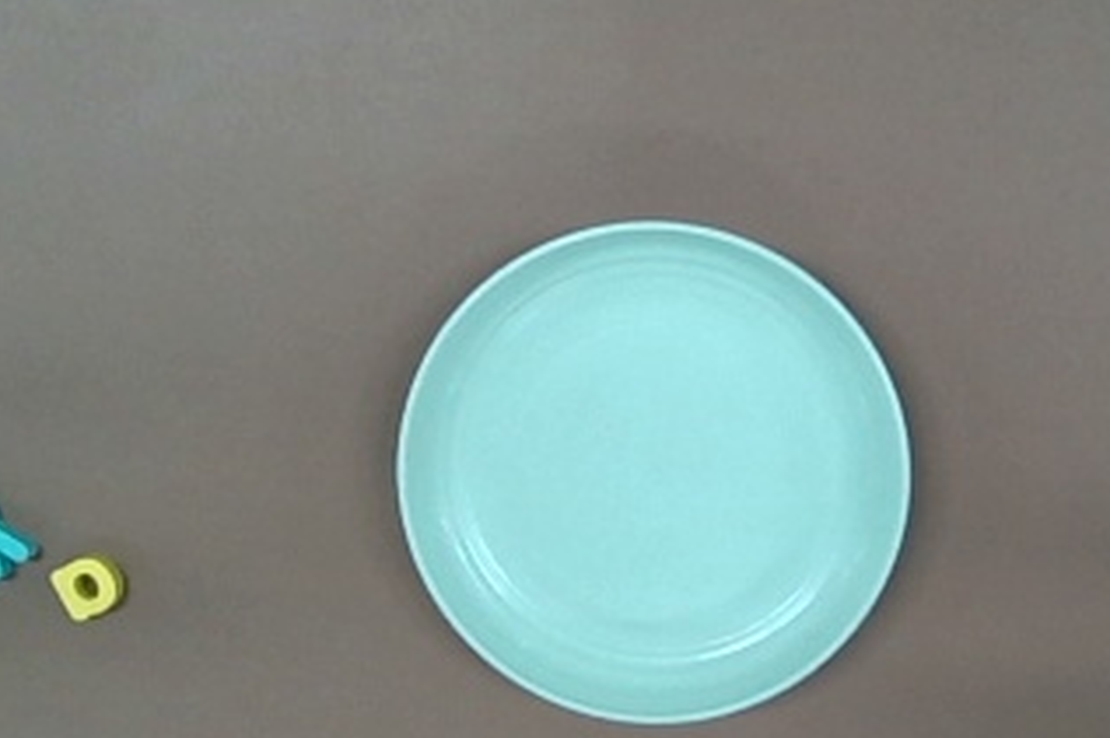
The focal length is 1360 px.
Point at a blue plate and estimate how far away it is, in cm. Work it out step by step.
Pixel: (656, 435)
Edge pixels: (397, 473), (908, 473)
Size in the image = 908 - 397 = 511 px
Physical size ≈ 19.9 cm
Distance from the camera = focal length * physical size / size in the image = 1360 * 19.9 / 511 = 53.0 cm
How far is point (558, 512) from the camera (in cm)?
55.1
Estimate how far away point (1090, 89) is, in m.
0.514
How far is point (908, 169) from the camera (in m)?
0.523
